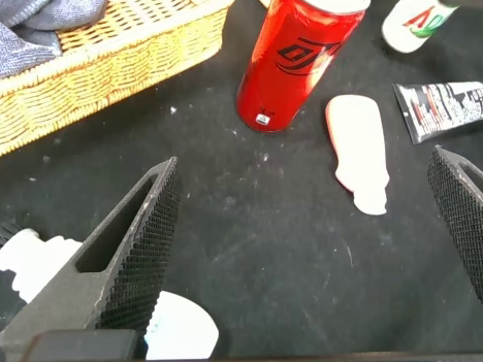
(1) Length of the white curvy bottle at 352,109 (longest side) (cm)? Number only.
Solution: 11.7
